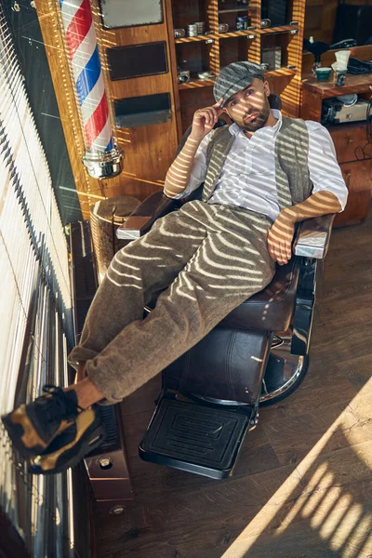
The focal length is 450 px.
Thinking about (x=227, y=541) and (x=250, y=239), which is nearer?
(x=227, y=541)

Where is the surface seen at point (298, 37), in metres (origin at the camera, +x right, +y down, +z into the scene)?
(0.58, -1.25, 2.31)

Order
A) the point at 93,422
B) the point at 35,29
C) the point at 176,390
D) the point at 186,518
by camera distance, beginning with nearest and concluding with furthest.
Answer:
the point at 93,422
the point at 186,518
the point at 176,390
the point at 35,29

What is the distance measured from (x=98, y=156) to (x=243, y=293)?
40.3 inches

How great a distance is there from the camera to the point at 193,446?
141 cm

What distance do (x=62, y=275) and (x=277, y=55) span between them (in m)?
1.67

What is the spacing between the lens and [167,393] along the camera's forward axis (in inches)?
63.5

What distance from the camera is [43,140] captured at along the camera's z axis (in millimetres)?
2316

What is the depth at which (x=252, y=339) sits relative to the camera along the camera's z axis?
4.92 ft

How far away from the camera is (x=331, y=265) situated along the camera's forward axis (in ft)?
7.92

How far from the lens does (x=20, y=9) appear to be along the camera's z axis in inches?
79.0

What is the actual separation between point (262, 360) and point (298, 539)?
519mm

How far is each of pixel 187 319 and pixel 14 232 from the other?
544mm

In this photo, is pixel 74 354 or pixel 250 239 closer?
pixel 74 354

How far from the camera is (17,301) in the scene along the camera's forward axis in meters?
1.17

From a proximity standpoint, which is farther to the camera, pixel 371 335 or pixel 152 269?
pixel 371 335

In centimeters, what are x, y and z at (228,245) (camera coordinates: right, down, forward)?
(14, -11, 152)

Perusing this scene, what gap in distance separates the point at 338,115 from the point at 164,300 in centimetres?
167

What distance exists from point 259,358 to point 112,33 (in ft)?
5.30

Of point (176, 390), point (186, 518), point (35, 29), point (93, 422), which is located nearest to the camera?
point (93, 422)

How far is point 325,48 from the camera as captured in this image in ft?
8.13

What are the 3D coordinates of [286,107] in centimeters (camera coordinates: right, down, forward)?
(57, -97, 253)

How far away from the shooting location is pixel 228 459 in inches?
53.6
